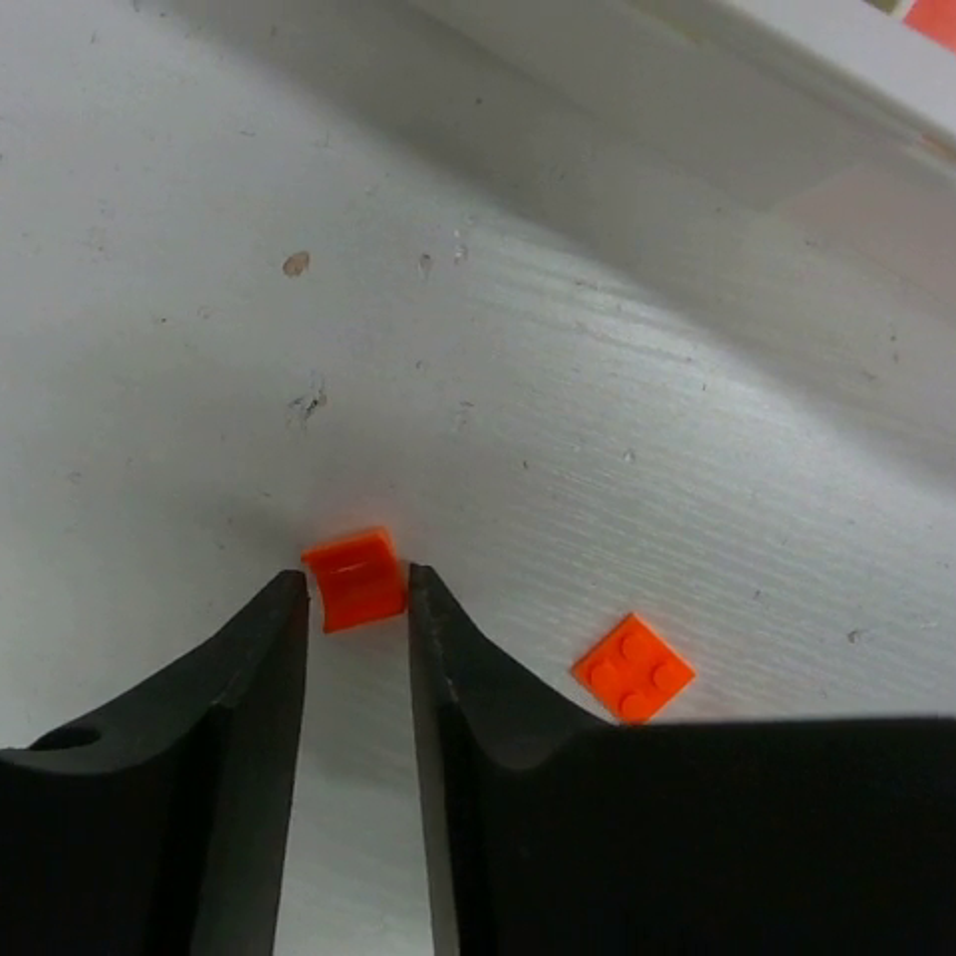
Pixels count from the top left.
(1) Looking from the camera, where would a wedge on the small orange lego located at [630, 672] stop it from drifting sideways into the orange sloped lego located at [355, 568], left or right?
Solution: Left
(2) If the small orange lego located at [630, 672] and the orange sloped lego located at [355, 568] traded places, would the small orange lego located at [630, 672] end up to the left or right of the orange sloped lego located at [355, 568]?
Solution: Left
